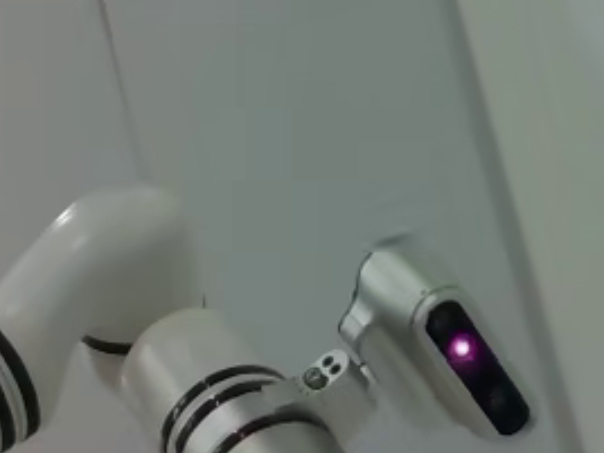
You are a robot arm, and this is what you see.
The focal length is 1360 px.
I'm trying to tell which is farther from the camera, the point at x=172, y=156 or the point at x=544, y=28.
the point at x=172, y=156

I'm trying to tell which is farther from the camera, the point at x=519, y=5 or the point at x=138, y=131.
the point at x=138, y=131

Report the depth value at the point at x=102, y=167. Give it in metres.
~1.37 m

